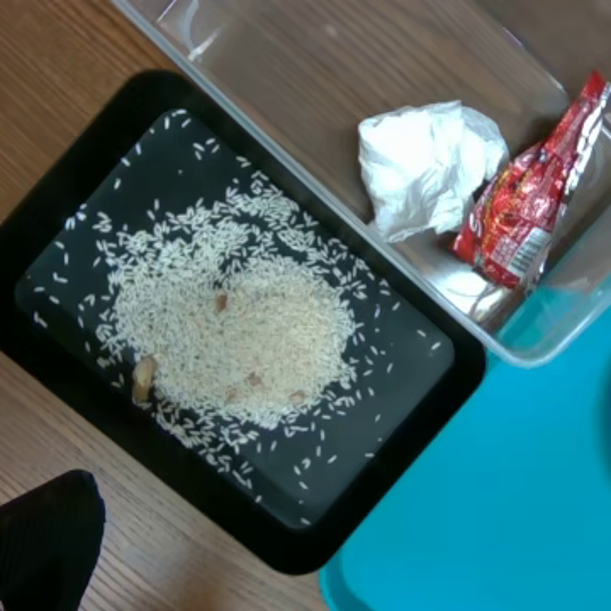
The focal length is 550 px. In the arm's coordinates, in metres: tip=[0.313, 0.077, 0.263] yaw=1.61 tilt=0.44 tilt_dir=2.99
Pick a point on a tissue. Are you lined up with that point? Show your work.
Tissue: pixel (418, 162)
Spot straight below the gripper: (331, 348)
Offset right in the picture ≈ 0.046 m
Offset up in the picture ≈ 0.111 m
Picture right, in the arm's axes = (cos(yaw), sin(yaw)) = (cos(1.61), sin(1.61)) = (-0.039, 0.999)
Picture up, in the arm's axes = (-sin(yaw), cos(yaw)) = (-0.999, -0.039)
Move = offset right × picture right + offset up × picture up = 0.046 × (-0.039, 0.999) + 0.111 × (-0.999, -0.039) = (-0.113, 0.042) m
New position = tip + move = (0.313, 0.077) + (-0.113, 0.042) = (0.200, 0.119) m
Length of the move = √((-0.113)² + 0.042²) = 0.121 m
Lined up (within 0.02 m)? 0.121 ≥ 0.02, so no
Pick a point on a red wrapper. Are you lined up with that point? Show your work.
Red wrapper: pixel (537, 179)
Spot straight below the gripper: (331, 348)
Offset right in the picture ≈ 0.115 m
Offset up in the picture ≈ 0.104 m
Picture right, in the arm's axes = (cos(yaw), sin(yaw)) = (cos(1.61), sin(1.61)) = (-0.039, 0.999)
Picture up, in the arm's axes = (-sin(yaw), cos(yaw)) = (-0.999, -0.039)
Move = offset right × picture right + offset up × picture up = 0.115 × (-0.039, 0.999) + 0.104 × (-0.999, -0.039) = (-0.108, 0.111) m
New position = tip + move = (0.313, 0.077) + (-0.108, 0.111) = (0.205, 0.188) m
Length of the move = √((-0.108)² + 0.111²) = 0.155 m
Lined up (within 0.02 m)? 0.155 ≥ 0.02, so no
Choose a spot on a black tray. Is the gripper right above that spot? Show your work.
Black tray: pixel (11, 255)
Spot straight below the gripper: (331, 348)
Offset right in the picture ≈ -0.195 m
Offset up in the picture ≈ 0.056 m
Picture right, in the arm's axes = (cos(yaw), sin(yaw)) = (cos(1.61), sin(1.61)) = (-0.039, 0.999)
Picture up, in the arm's axes = (-sin(yaw), cos(yaw)) = (-0.999, -0.039)
Move = offset right × picture right + offset up × picture up = -0.195 × (-0.039, 0.999) + 0.056 × (-0.999, -0.039) = (-0.048, -0.197) m
New position = tip + move = (0.313, 0.077) + (-0.048, -0.197) = (0.265, -0.120) m
Length of the move = √((-0.048)² + (-0.197)²) = 0.203 m
Lined up (within 0.02 m)? 0.203 ≥ 0.02, so no
